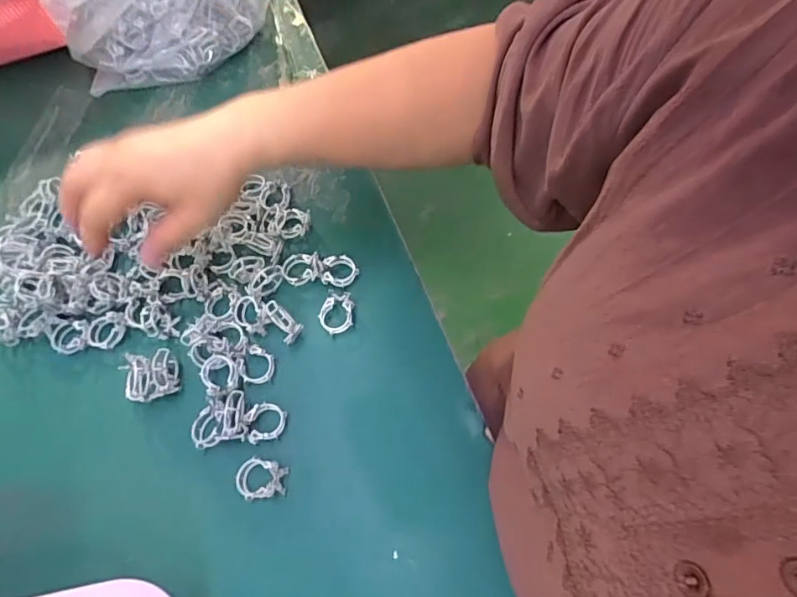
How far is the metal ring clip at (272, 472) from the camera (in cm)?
32.6
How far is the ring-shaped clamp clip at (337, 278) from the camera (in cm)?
39.4
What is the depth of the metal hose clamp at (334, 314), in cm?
37.8
